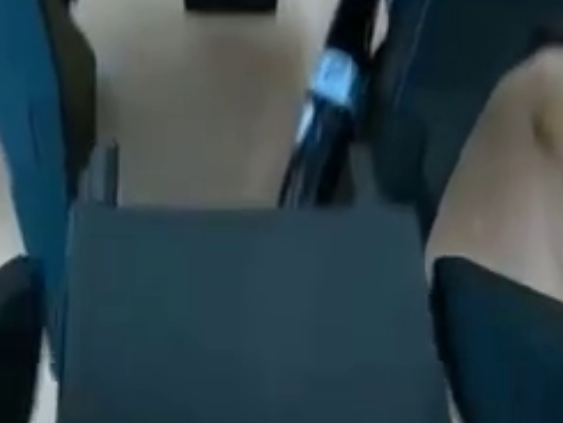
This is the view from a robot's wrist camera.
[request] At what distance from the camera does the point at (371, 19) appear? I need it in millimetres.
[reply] 171 mm
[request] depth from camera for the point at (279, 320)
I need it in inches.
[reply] 3.5 in
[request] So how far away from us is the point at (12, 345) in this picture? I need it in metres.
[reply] 0.086 m
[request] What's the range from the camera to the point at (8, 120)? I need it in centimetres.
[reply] 13.3 cm
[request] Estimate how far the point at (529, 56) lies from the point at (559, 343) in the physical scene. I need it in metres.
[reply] 0.078 m
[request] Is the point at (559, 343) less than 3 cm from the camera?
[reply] No
